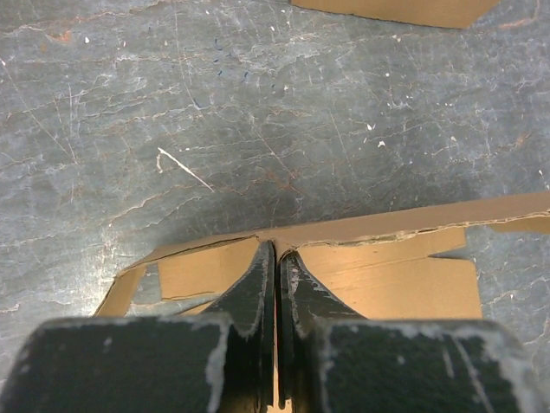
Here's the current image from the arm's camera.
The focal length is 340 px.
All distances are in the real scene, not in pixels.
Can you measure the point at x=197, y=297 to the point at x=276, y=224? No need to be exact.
Around 109 millimetres, point to point.
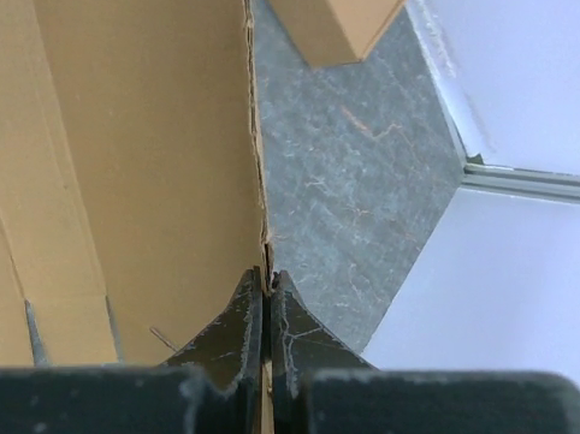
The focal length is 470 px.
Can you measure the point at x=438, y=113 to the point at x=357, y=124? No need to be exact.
Around 183 millimetres, point to point.
